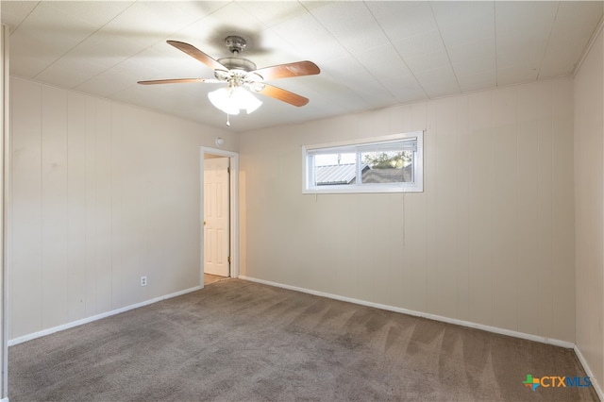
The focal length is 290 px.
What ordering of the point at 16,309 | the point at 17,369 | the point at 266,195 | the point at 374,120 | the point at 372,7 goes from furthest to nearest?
the point at 266,195 > the point at 374,120 > the point at 16,309 > the point at 17,369 > the point at 372,7

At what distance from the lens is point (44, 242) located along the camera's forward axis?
9.16ft

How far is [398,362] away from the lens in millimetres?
2330

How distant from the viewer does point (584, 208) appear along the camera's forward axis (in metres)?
2.25

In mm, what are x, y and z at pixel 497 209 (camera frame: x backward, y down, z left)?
(-2854, 78, -1903)

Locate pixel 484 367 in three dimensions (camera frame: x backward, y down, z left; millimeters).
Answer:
(-2258, 1281, -1404)

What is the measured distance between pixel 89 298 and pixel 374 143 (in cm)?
362

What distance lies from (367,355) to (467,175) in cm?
200

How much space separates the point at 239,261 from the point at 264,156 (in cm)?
179

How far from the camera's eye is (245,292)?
414 cm

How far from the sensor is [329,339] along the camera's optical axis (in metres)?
2.73

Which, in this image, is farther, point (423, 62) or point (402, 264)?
point (402, 264)

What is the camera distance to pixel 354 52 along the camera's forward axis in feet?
7.18

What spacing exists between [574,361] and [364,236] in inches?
81.9

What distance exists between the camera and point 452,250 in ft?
10.1

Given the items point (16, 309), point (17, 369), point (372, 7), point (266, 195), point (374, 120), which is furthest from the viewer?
point (266, 195)

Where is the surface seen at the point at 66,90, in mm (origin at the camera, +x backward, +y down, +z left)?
(-2930, -1107, 2350)

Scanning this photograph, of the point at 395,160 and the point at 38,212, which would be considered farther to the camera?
the point at 395,160

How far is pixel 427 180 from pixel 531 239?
3.52ft

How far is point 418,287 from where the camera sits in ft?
10.8

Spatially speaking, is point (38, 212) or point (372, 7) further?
point (38, 212)

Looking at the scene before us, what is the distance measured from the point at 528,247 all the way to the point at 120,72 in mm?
4000

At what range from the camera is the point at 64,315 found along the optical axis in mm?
2922
